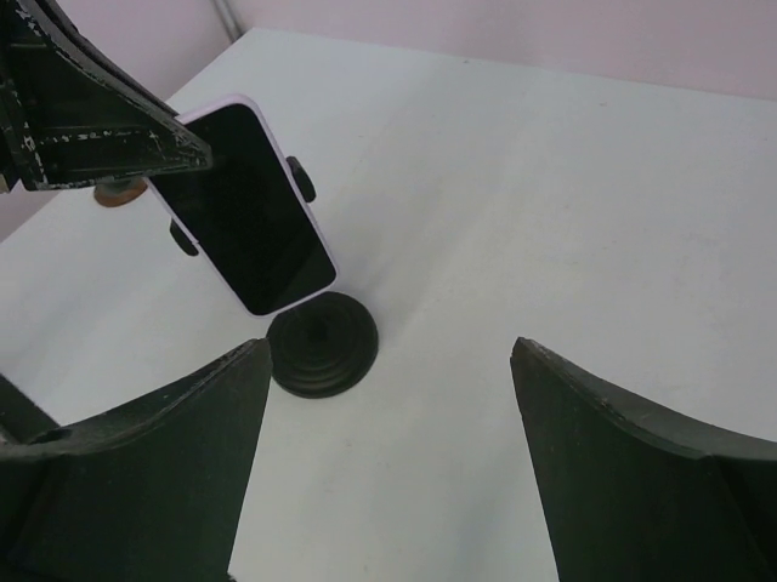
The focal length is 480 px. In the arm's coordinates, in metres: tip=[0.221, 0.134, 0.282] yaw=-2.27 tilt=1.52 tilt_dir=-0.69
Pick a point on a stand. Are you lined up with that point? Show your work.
Stand: pixel (322, 348)
Going straight down, the gripper lands at: (466, 519)
Offset right in the image ≈ -0.120 m
Offset up in the image ≈ 0.152 m
Image right, in the arm's axes = (cos(yaw), sin(yaw)) = (cos(-2.27), sin(-2.27)) = (-0.644, -0.765)
Image up, in the arm's axes = (-sin(yaw), cos(yaw)) = (0.765, -0.644)
Move = offset right · image right + offset up · image up = -0.120 · (-0.644, -0.765) + 0.152 · (0.765, -0.644) = (0.194, -0.006) m
Goal = tip + move = (0.221, 0.134) + (0.194, -0.006) = (0.415, 0.128) m
Length of the move = √(0.194² + (-0.006)²) = 0.194 m
Lined up (within 0.02 m)? 0.194 ≥ 0.02, so no
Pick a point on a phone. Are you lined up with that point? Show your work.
Phone: pixel (243, 206)
Going straight down, the gripper lands at: (466, 519)
Offset right in the image ≈ -0.103 m
Offset up in the image ≈ 0.142 m
Image right, in the arm's axes = (cos(yaw), sin(yaw)) = (cos(-2.27), sin(-2.27)) = (-0.644, -0.765)
Image up, in the arm's axes = (-sin(yaw), cos(yaw)) = (0.765, -0.644)
Move = offset right · image right + offset up · image up = -0.103 · (-0.644, -0.765) + 0.142 · (0.765, -0.644) = (0.175, -0.013) m
Goal = tip + move = (0.221, 0.134) + (0.175, -0.013) = (0.396, 0.121) m
Length of the move = √(0.175² + (-0.013)²) = 0.175 m
Lined up (within 0.02 m)? 0.175 ≥ 0.02, so no
